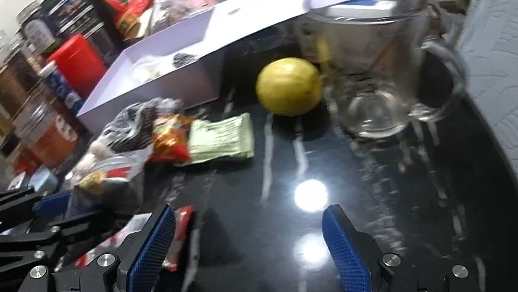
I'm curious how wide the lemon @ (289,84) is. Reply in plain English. The lemon @ (289,84) is roughly 60 mm across.
